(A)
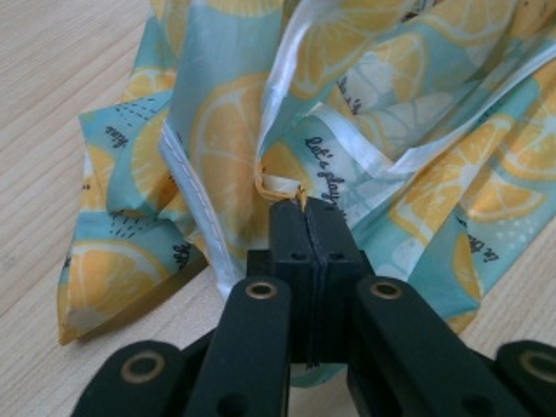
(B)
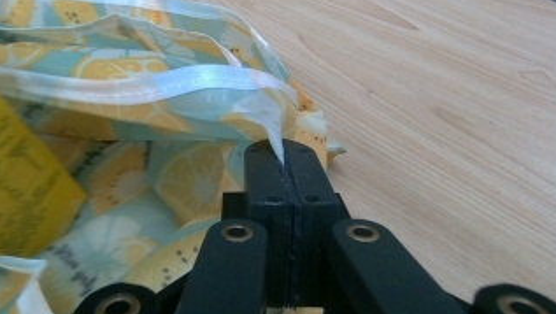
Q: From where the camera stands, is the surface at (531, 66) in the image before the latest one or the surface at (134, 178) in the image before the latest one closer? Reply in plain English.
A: The surface at (531, 66) in the image before the latest one and the surface at (134, 178) in the image before the latest one differ in depth, and the closer of them is the surface at (134, 178) in the image before the latest one.
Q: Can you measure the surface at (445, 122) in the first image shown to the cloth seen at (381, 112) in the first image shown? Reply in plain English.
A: In the real scene, the surface at (445, 122) in the first image shown and the cloth seen at (381, 112) in the first image shown are separated by 25 millimetres, point to point.
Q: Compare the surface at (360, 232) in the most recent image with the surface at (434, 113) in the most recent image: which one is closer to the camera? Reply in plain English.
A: Of the surface at (360, 232) in the most recent image and the surface at (434, 113) in the most recent image, the one in front from the camera's view is the surface at (360, 232) in the most recent image.
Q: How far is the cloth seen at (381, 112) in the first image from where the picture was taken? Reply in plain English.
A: Looking through the camera, the cloth seen at (381, 112) in the first image is about 144 millimetres away.
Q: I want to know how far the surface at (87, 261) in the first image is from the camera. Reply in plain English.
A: The estimated depth of the surface at (87, 261) in the first image from the camera is 117 millimetres.
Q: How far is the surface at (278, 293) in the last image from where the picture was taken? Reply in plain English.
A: The depth of the surface at (278, 293) in the last image is 79 millimetres.
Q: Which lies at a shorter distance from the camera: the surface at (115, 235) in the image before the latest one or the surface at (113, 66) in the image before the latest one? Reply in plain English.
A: Between the surface at (115, 235) in the image before the latest one and the surface at (113, 66) in the image before the latest one, the one more in the foreground is the surface at (115, 235) in the image before the latest one.
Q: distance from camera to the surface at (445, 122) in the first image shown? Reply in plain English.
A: The camera sees the surface at (445, 122) in the first image shown at a depth of 145 millimetres.
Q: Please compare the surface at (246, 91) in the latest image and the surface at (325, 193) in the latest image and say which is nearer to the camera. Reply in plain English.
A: Depth-wise, of the surface at (246, 91) in the latest image and the surface at (325, 193) in the latest image, the nearer is the surface at (325, 193) in the latest image.
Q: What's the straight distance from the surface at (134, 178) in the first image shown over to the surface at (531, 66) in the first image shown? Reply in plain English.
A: Going straight from the surface at (134, 178) in the first image shown to the surface at (531, 66) in the first image shown covers 154 millimetres.
